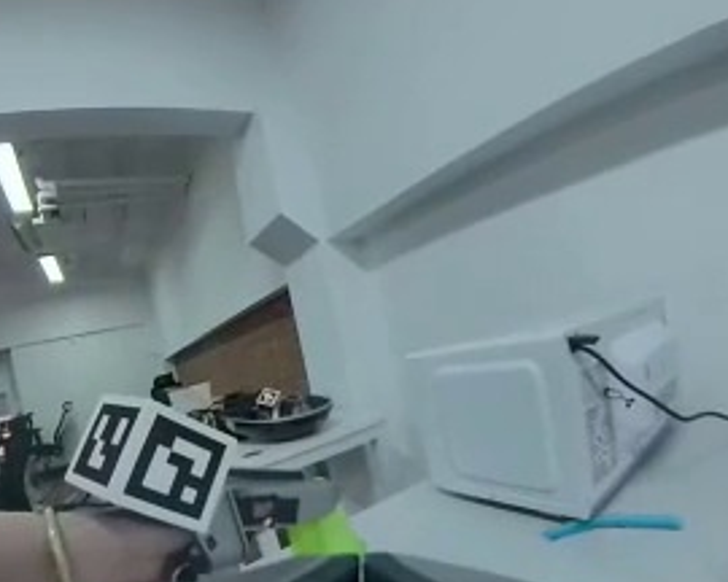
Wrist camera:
How far away from the viewer does point (157, 510) sit? No need to be exact. approximately 0.2 meters
If I'm looking through this camera, how far away is point (451, 79)? No need to be exact. approximately 1.1 meters
How far would I have to move to get from point (157, 510) to point (214, 17) in a straight line? No need to be exact. approximately 2.2 meters
